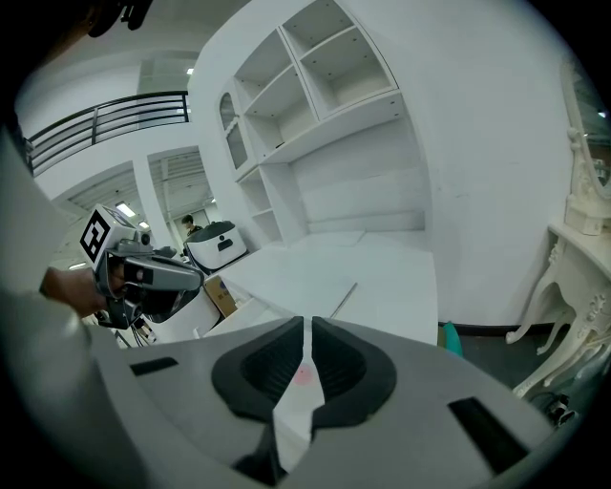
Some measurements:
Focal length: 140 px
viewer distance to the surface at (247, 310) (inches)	20.5
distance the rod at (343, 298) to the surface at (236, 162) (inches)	38.5
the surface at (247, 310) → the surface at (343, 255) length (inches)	17.5
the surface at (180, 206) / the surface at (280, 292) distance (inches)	210.7
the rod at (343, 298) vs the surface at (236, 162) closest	rod at (343, 298)
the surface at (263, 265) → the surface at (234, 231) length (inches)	36.7
